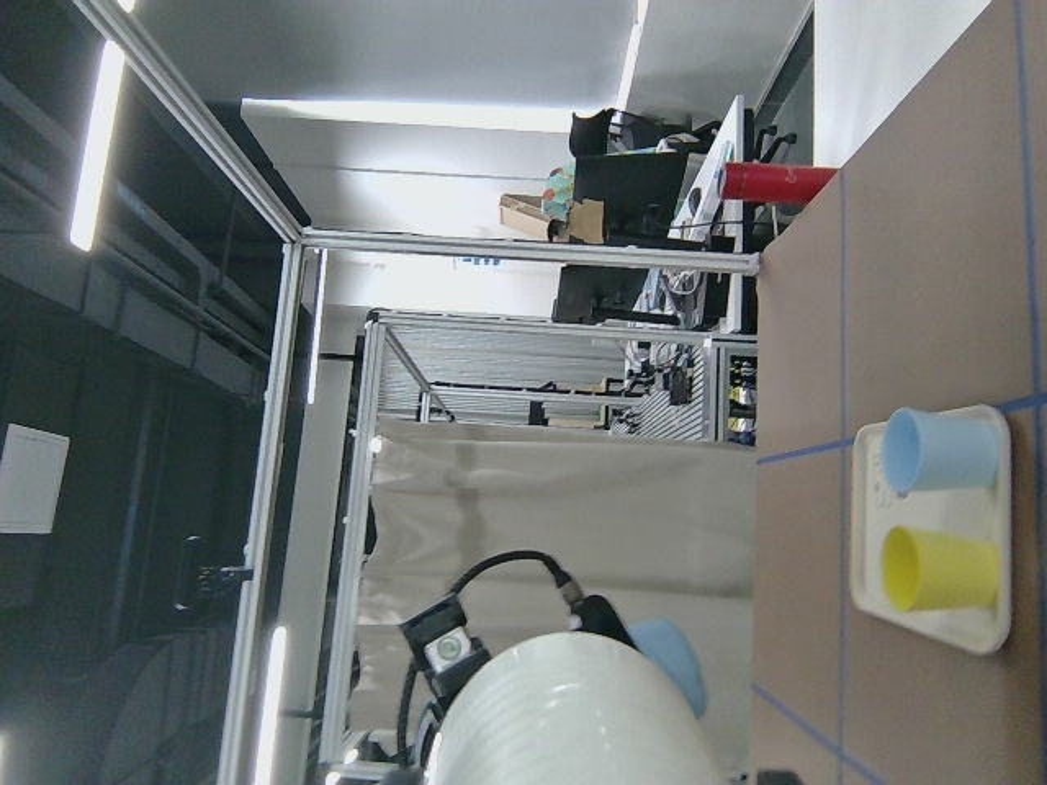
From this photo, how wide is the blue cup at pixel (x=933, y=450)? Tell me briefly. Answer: Maybe 6.6 centimetres.
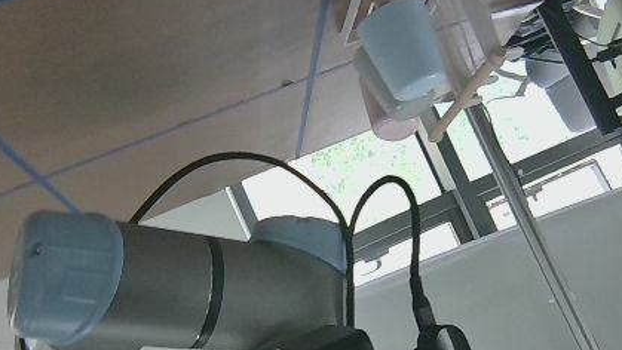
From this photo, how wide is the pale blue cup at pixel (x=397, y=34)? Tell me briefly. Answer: Maybe 7.1 centimetres.
